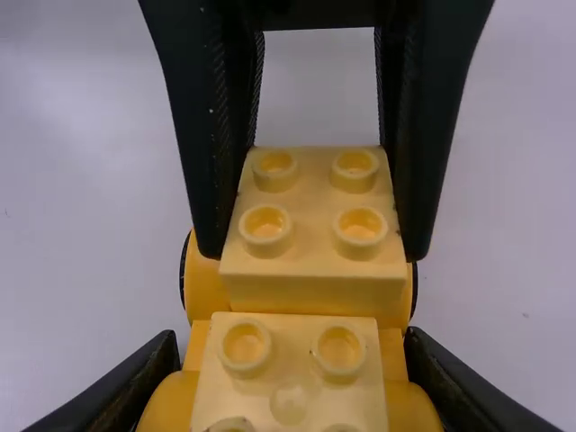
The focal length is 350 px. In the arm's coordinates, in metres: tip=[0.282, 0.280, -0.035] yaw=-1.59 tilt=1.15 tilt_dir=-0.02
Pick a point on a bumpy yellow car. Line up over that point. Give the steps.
Bumpy yellow car: pixel (315, 295)
Spot straight below the gripper: (291, 349)
Error right in the picture ≈ 0.005 m
Error up in the picture ≈ -0.003 m
Picture right, in the arm's axes = (cos(yaw), sin(yaw)) = (cos(-1.59), sin(-1.59)) = (-0.019, -1.000)
Picture up, in the arm's axes = (-sin(yaw), cos(yaw)) = (1.000, -0.019)
Move = error right × picture right + error up × picture up = 0.005 × (-0.019, -1.000) + (-0.003) × (1.000, -0.019) = (-0.003, -0.005) m
Goal = tip + move = (0.282, 0.280) + (-0.003, -0.005) = (0.279, 0.275) m
Length of the move = √((-0.003)² + (-0.005)²) = 0.006 m
Lined up to begin with (within 0.02 m)? 0.006 < 0.02, so yes
